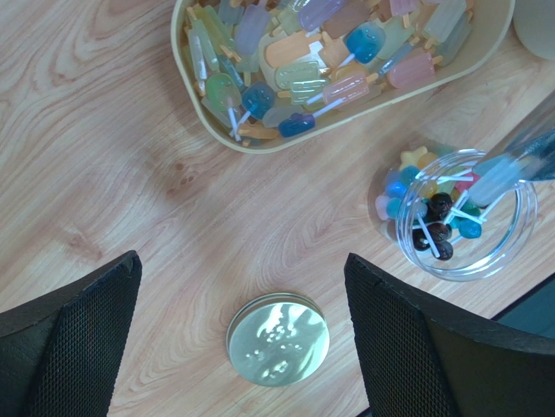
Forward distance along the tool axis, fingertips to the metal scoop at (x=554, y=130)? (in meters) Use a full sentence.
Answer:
The axial distance from the jaws to the metal scoop at (x=554, y=130) is 0.044 meters.
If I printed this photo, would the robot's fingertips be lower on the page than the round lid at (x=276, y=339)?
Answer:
Nope.
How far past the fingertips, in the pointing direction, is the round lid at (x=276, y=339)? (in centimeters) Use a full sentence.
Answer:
The gripper's remaining advance to be level with the round lid at (x=276, y=339) is 3.4 centimeters.
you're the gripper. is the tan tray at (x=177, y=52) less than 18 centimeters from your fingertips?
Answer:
Yep.
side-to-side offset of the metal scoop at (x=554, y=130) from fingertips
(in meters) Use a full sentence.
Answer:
The side-to-side move that centers the gripper on the metal scoop at (x=554, y=130) is 0.129 meters right.
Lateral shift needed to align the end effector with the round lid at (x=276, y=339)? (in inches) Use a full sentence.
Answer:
The off-center distance of the round lid at (x=276, y=339) from the gripper centerline is 1.1 inches right.
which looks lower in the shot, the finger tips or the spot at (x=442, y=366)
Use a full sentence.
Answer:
In the shot, the spot at (x=442, y=366) appears lower than the finger tips.
